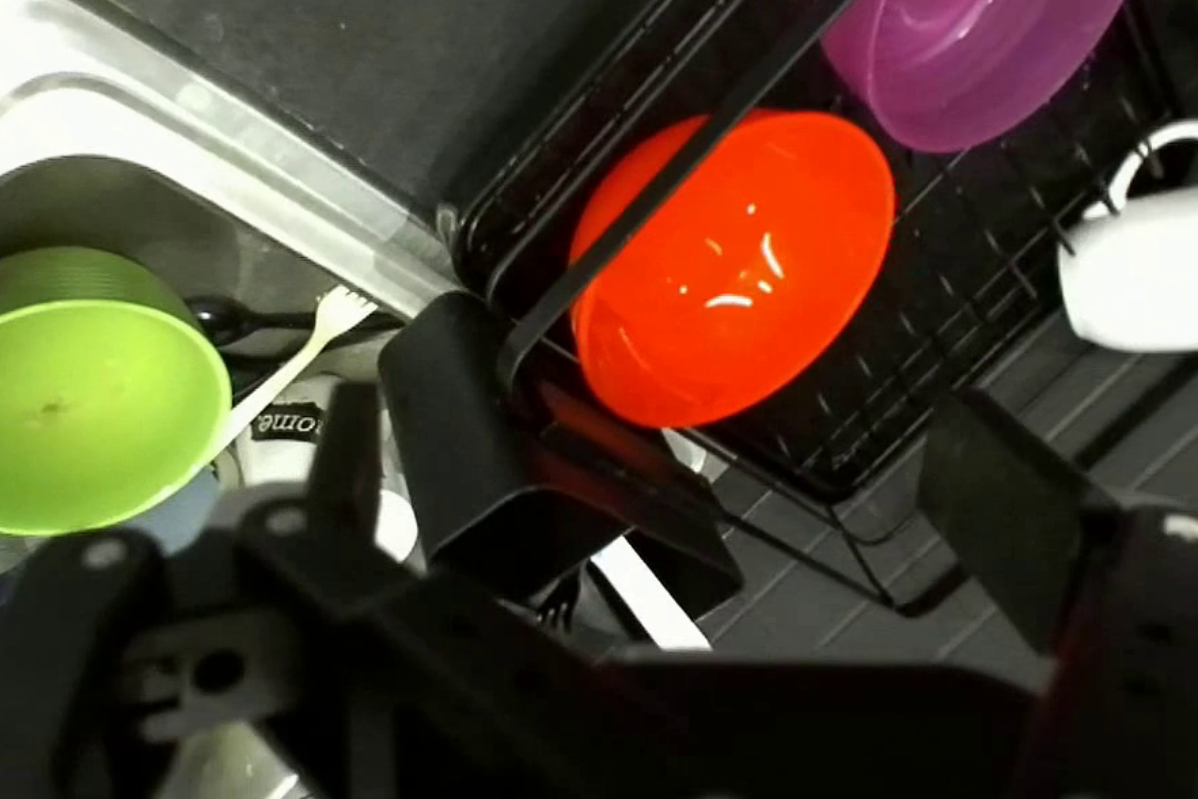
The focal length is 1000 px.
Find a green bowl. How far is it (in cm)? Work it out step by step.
Position in the image: (64, 413)
Opposite edges: (23, 534), (116, 255)
Size in the image = √((116 - 23)² + (534 - 255)²) = 294 px
Physical size ≈ 14.5 cm
Distance from the camera = focal length × physical size / size in the image = 1000 × 14.5 / 294 = 49.3 cm
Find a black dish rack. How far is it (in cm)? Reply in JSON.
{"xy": [709, 29], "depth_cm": 35.2}
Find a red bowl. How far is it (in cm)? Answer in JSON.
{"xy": [727, 294], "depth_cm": 42.9}
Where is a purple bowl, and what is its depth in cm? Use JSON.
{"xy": [975, 22], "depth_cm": 40.6}
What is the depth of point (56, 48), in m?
0.317
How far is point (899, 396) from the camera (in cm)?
56.9
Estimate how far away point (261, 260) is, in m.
0.555
